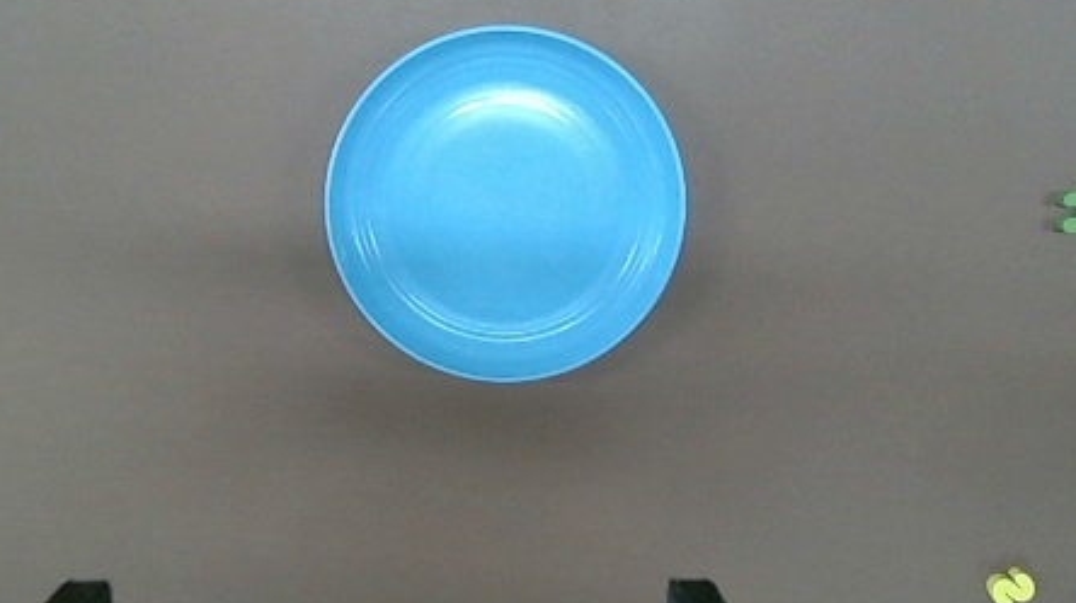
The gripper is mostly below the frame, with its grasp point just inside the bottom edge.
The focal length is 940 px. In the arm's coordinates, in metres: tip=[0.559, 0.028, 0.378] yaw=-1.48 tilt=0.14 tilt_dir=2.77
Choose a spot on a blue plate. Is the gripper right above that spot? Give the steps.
Blue plate: at (505, 204)
Going straight down, the gripper lands at: (474, 213)
Error right in the picture ≈ 0.017 m
Error up in the picture ≈ 0.004 m
Picture right, in the arm's axes = (cos(yaw), sin(yaw)) = (cos(-1.48), sin(-1.48)) = (0.091, -0.996)
Picture up, in the arm's axes = (-sin(yaw), cos(yaw)) = (0.996, 0.091)
Move = error right × picture right + error up × picture up = 0.017 × (0.091, -0.996) + 0.004 × (0.996, 0.091) = (0.006, -0.017) m
Goal = tip + move = (0.559, 0.028) + (0.006, -0.017) = (0.565, 0.011) m
Length of the move = √(0.006² + (-0.017)²) = 0.018 m
Lined up (within 0.02 m)? 0.018 < 0.02, so yes
